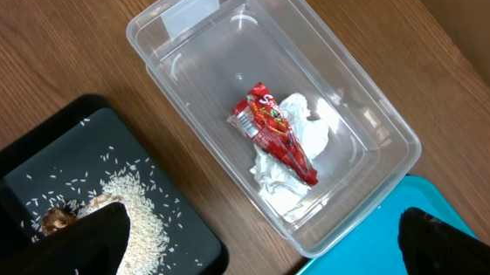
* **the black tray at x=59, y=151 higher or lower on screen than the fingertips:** Higher
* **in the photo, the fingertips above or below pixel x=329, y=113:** Below
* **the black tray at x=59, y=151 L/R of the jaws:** Left
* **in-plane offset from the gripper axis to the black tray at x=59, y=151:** Left 26.3cm and down 12.2cm
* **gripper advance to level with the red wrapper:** 23.1cm
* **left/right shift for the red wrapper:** Left 0.7cm
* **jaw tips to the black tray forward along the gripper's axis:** 23.1cm
